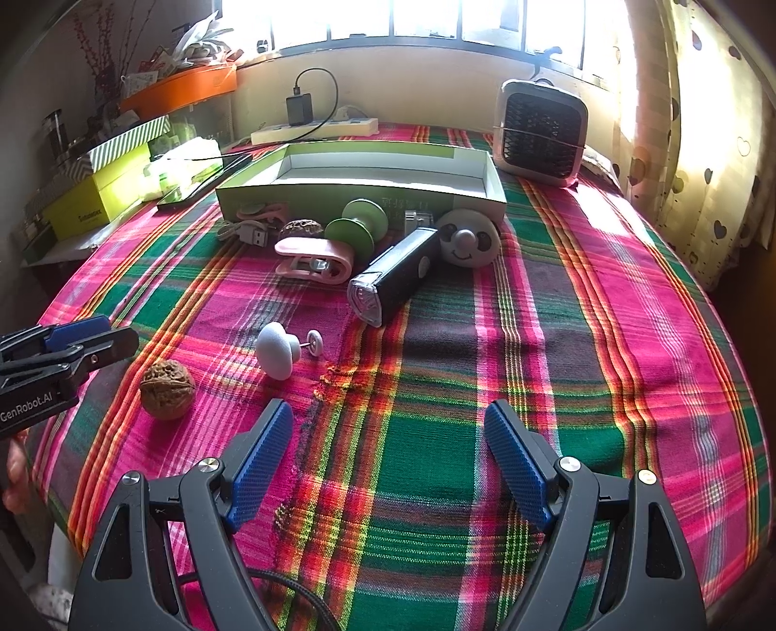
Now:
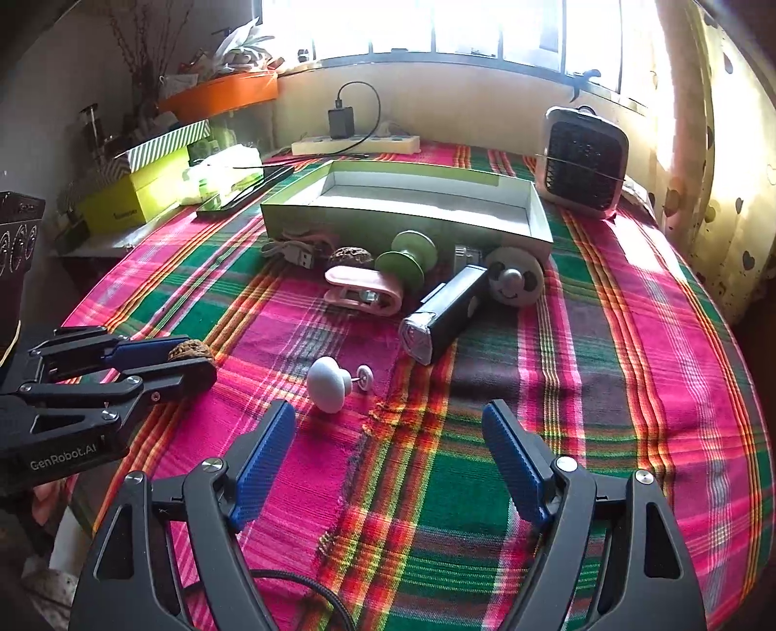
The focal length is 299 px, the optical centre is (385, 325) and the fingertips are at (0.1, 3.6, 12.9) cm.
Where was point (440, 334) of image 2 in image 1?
[389, 294]
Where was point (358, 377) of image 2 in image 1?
[307, 343]
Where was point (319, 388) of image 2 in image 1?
[267, 355]
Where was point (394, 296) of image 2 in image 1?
[343, 262]
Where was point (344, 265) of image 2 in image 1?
[294, 237]
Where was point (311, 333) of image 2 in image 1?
[263, 306]
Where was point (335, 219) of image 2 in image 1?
[287, 196]
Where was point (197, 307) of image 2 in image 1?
[156, 294]
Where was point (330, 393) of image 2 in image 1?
[278, 359]
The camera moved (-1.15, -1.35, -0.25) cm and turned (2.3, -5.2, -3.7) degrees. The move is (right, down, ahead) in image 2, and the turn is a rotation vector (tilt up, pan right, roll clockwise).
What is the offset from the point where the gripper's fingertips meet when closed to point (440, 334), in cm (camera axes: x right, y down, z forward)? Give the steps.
Match in image 1: (389, 294)
Lens distortion: small
Corrected for the turn = (389, 294) rotated by (-2.3, 5.2, 3.7) degrees = (418, 307)
Disparity in y = 307 − 334 = -27 px
Pixels from centre = 307 − 325 = -18 px
Depth = (focal length × move down − pixels from centre × move ahead) ÷ disparity = (299 × (-1.35) − (-18) × (-0.25)) ÷ (-27) = (-403.65 − 4.5) ÷ (-27) = -408.15 ÷ (-27) = 15.1 cm
Right of the camera = (x − centre x) × depth ÷ focal length = (440 − 385) × 15.1 ÷ 299 = 2.8 cm
Down from the camera = (y − centre y) × depth ÷ focal length = (334 − 325) × 15.1 ÷ 299 = 0.5 cm
From the fingertips = (right, down, depth) − fingertips = (2.8, 0.5, 15.1) − (0.1, 3.6, 12.9) = (2.7, -3.1, 2.2) cm
Between the fingers? no
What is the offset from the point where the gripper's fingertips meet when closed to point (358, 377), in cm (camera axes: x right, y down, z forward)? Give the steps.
Match in image 1: (307, 343)
Lens distortion: small
Corrected for the turn = (307, 343) rotated by (-2.3, 5.2, 3.7) degrees = (334, 350)
Disparity in y = 350 − 377 = -27 px
Pixels from centre = 350 − 325 = 25 px
Depth = (focal length × move down − pixels from centre × move ahead) ÷ disparity = (299 × (-1.35) − 25 × (-0.25)) ÷ (-27) = (-403.65 − (-6.25)) ÷ (-27) = -397.4 ÷ (-27) = 14.7 cm
Right of the camera = (x − centre x) × depth ÷ focal length = (358 − 385) × 14.7 ÷ 299 = -1.3 cm
Down from the camera = (y − centre y) × depth ÷ focal length = (377 − 325) × 14.7 ÷ 299 = 2.6 cm
From the fingertips = (right, down, depth) − fingertips = (-1.3, 2.6, 14.7) − (0.1, 3.6, 12.9) = (-1.4, -1.0, 1.8) cm
Between the fingers? no
